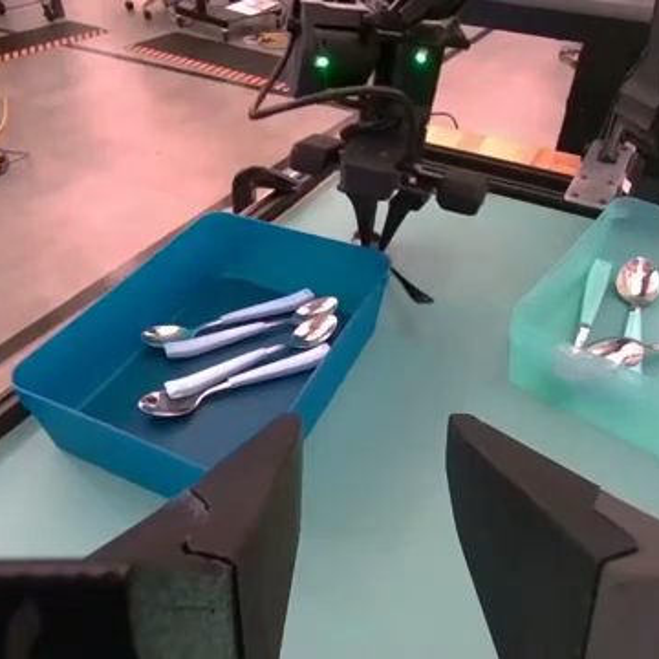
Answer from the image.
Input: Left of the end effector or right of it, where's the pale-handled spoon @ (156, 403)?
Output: left
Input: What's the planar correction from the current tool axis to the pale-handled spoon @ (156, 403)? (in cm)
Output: 13.7 cm left, then 14.8 cm down
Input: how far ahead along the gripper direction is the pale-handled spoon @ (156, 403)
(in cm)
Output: 31.0 cm
